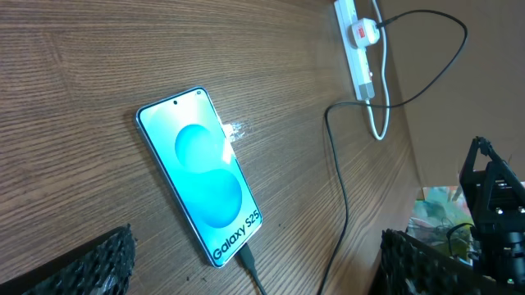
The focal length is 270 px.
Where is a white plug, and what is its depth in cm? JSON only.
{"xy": [365, 32], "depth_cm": 49.1}
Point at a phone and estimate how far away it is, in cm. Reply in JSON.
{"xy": [179, 123], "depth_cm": 21.3}
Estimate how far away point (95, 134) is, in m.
0.17
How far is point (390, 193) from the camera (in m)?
0.62
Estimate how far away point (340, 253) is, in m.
0.40
